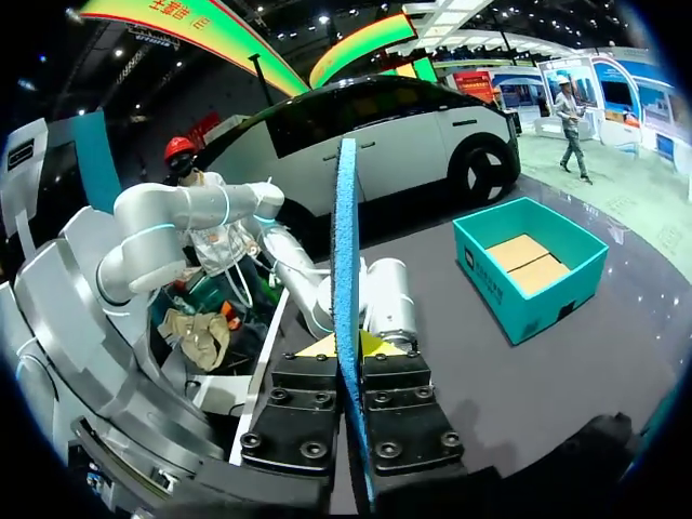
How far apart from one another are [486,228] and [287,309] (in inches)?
28.88

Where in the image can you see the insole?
(346, 271)

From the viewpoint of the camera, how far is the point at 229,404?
69.5cm

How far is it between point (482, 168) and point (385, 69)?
13.948 feet

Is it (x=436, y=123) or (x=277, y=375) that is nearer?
(x=277, y=375)

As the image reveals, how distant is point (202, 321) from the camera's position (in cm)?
154.8

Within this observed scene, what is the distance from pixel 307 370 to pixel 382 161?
8.319 feet

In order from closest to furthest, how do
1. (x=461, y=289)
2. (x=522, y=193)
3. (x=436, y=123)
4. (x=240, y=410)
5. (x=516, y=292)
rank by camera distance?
(x=516, y=292) < (x=461, y=289) < (x=240, y=410) < (x=436, y=123) < (x=522, y=193)

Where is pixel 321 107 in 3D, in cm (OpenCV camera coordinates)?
(-32.3, -155.8, 216.0)

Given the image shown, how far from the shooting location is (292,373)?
77 mm

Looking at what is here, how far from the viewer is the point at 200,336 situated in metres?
1.494

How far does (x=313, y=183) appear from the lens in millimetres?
2503

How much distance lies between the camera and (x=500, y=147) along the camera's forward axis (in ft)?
7.261

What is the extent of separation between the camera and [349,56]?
4.318 meters

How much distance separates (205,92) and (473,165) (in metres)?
6.743

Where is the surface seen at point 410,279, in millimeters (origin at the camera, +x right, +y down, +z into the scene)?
(184, 93, 696)

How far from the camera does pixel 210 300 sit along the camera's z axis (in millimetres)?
2133

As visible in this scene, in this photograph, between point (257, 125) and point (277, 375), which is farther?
point (257, 125)
